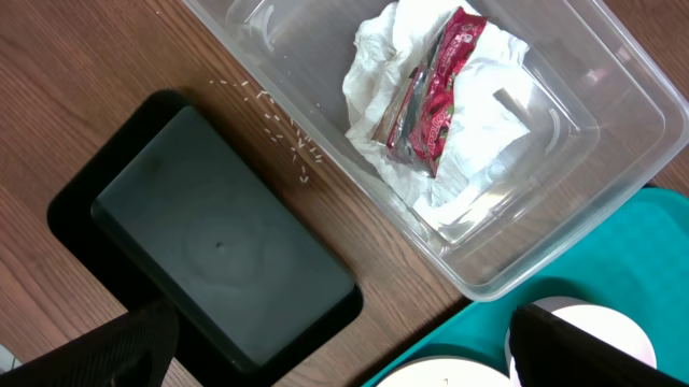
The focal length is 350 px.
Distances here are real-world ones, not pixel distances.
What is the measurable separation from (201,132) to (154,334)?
0.970ft

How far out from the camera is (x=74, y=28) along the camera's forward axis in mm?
342

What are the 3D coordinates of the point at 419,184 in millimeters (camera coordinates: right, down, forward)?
(62, -9, 295)

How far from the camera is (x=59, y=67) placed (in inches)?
13.70

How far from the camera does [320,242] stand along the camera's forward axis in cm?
35.4

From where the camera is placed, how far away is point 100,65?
0.345 meters

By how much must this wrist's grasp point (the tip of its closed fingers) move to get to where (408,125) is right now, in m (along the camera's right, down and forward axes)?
(0.049, -0.087, 0.172)

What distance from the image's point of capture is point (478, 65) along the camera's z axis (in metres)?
0.298

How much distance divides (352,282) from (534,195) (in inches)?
7.68

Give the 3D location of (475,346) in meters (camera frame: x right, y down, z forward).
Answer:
(0.132, 0.155, 0.354)

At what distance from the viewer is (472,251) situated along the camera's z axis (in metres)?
0.342

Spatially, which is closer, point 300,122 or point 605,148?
point 300,122

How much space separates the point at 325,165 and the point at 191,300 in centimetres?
20.5

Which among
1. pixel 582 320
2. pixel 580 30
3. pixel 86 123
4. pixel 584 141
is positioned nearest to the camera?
pixel 580 30

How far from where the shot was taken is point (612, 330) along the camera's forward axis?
0.967ft

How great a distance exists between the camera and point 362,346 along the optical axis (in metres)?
0.367

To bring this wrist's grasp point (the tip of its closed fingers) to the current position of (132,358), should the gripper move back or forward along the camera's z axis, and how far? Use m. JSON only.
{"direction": "back", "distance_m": 0.019}

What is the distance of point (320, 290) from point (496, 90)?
0.254 m

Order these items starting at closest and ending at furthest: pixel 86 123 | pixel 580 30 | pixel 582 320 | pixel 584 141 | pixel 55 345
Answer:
pixel 580 30 < pixel 582 320 < pixel 584 141 < pixel 86 123 < pixel 55 345

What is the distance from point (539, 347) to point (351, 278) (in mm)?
283

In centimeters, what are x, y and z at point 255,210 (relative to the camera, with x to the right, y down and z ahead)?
(-9.1, 1.6, 35.4)

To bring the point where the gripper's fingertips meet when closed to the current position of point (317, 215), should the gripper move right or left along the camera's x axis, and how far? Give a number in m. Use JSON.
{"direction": "left", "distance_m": 0.028}

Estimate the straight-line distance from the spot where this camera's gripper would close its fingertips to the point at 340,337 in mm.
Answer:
296

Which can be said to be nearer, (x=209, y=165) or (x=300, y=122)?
(x=300, y=122)

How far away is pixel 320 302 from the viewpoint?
362 mm

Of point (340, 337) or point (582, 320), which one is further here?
point (340, 337)

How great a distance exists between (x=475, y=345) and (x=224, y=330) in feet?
0.862
